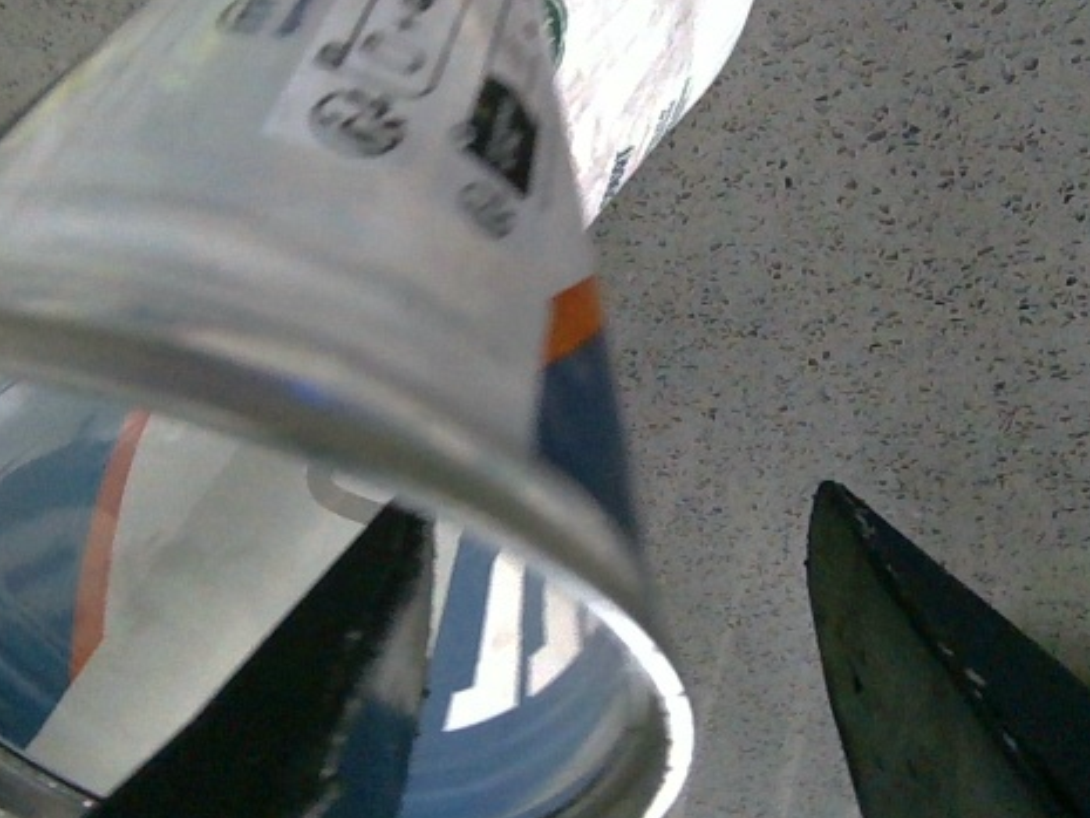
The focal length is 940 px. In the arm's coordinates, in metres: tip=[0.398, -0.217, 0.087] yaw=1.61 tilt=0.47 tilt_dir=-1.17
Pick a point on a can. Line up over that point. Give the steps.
Can: at (298, 139)
Spot straight below the gripper: (867, 17)
Gap right in the picture ≈ -0.025 m
Gap up in the picture ≈ 0.045 m, after correcting for the viewing angle (in raw pixels, the point is below the landing spot)
Picture right, in the arm's axes = (cos(yaw), sin(yaw)) = (cos(1.61), sin(1.61)) = (-0.039, 0.999)
Picture up, in the arm's axes = (-sin(yaw), cos(yaw)) = (-0.999, -0.039)
Move = gap right × picture right + gap up × picture up = -0.025 × (-0.039, 0.999) + 0.045 × (-0.999, -0.039) = (-0.044, -0.027) m
New position = tip + move = (0.398, -0.217) + (-0.044, -0.027) = (0.354, -0.244) m
Length of the move = √((-0.044)² + (-0.027)²) = 0.052 m
Lined up before the move (within 0.02 m)? 0.052 ≥ 0.02, so no
